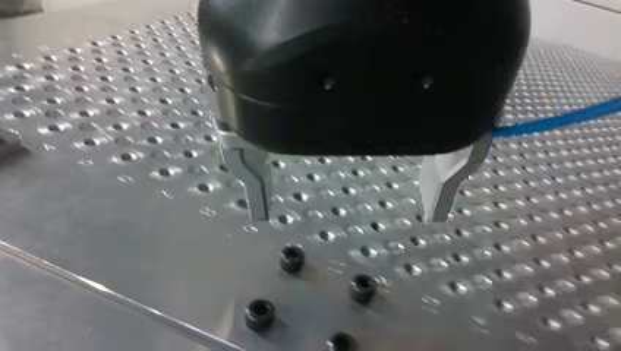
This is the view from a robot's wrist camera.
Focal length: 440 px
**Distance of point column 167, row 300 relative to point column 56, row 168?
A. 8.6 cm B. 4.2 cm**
A.

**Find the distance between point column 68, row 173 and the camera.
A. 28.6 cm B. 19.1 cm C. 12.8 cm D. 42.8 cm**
B.

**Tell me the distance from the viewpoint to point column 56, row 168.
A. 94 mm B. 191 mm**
B.

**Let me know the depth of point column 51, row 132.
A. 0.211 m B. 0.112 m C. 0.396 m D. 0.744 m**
A.

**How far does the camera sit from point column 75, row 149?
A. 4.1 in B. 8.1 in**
B.

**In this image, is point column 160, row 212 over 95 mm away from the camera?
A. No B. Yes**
B.

